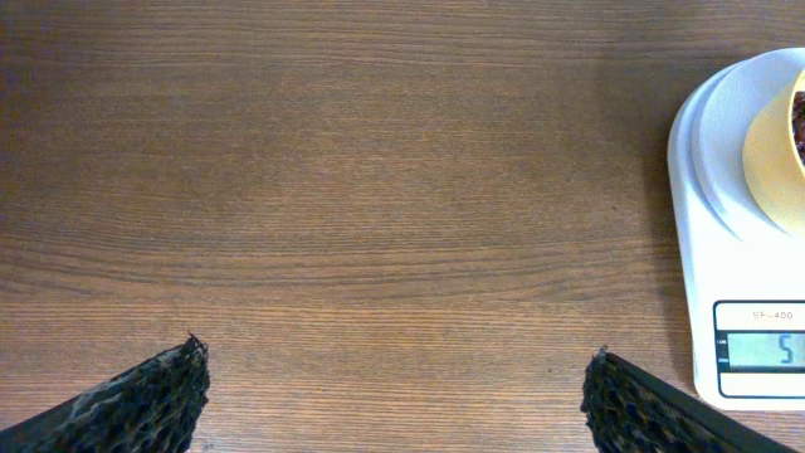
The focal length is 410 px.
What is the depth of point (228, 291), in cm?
26.6
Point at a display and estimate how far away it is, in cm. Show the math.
Location: (759, 350)
Edges: (765, 334), (766, 366)
Size in the image = sqrt((766 - 765)**2 + (366 - 334)**2) = 32 px
Real size ~ 1.9 cm
Depth = focal length * real size / size in the image = 410 * 1.9 / 32 = 24.3 cm
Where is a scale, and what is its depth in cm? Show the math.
Location: (742, 256)
Edges: (736, 63), (736, 409)
Size in the image = 409 - 63 = 346 px
Real size ~ 20.9 cm
Depth = focal length * real size / size in the image = 410 * 20.9 / 346 = 24.8 cm
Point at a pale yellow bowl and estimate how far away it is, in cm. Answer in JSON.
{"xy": [772, 164], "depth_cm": 21.7}
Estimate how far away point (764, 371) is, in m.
0.234
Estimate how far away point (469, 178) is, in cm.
28.1
